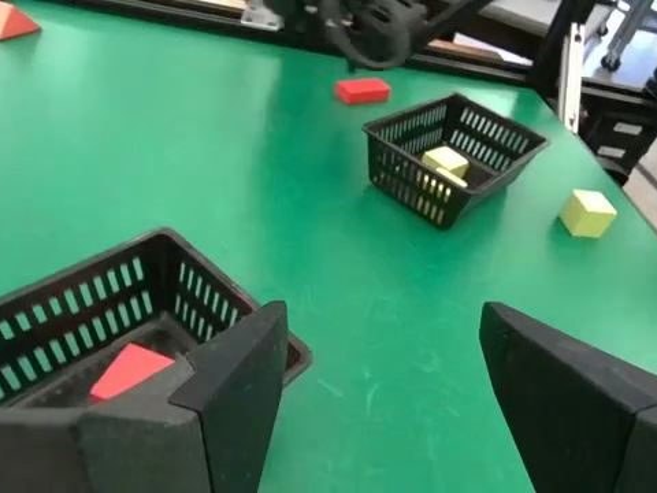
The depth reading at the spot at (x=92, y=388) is 20.6 cm.
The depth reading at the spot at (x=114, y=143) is 38.0 cm.
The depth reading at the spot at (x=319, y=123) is 46.6 cm.
